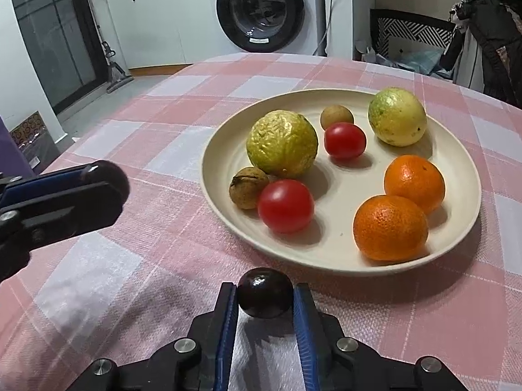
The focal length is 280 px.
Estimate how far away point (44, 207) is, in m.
0.064
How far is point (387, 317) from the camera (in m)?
0.122
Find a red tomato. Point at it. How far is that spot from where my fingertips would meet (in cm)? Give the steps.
Where the fingertips would meet: at (265, 300), depth ≈ 12.9 cm
Red tomato: at (285, 200), depth ≈ 14.3 cm
Ahead = object depth - fingertip depth = 14.3 - 12.9 = 1.4 cm
Right of the fingertips ≈ 1.0 cm
Down from the fingertips ≈ -4.8 cm
Distance = √(ahead² + right² + down²) = √(1.4² + 1.0² + (-4.8)²) = 5.1 cm
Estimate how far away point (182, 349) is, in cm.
7.5
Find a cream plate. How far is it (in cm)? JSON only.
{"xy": [324, 246], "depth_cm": 15.0}
